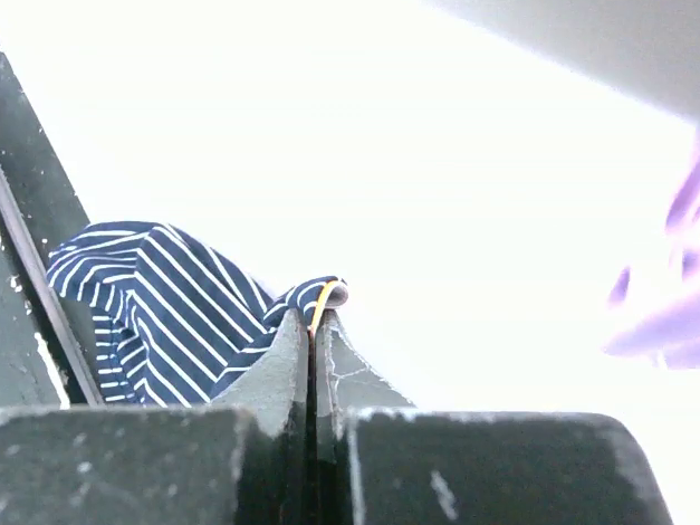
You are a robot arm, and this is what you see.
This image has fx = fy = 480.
### depth of point (x=638, y=151)
(in inches)
In camera coordinates, point (x=638, y=151) has a depth of 6.4 inches.

### checking depth order, point (x=643, y=185) or point (x=61, y=182) nearer the camera?
Between point (x=643, y=185) and point (x=61, y=182), the one more in the foreground is point (x=643, y=185).

### Need depth of point (x=598, y=276) from the camera. (in inches)
The depth of point (x=598, y=276) is 6.2 inches.

### What's the camera's distance to point (x=176, y=25) in inches?
Point (x=176, y=25) appears at a camera distance of 9.1 inches.

### Say the depth of point (x=664, y=323). (in inches)
Along the camera's viewing axis, point (x=664, y=323) is 5.9 inches out.

### Looking at this photo, what's the depth of point (x=152, y=132) in inches?
Point (x=152, y=132) lies at roughly 8.6 inches from the camera.

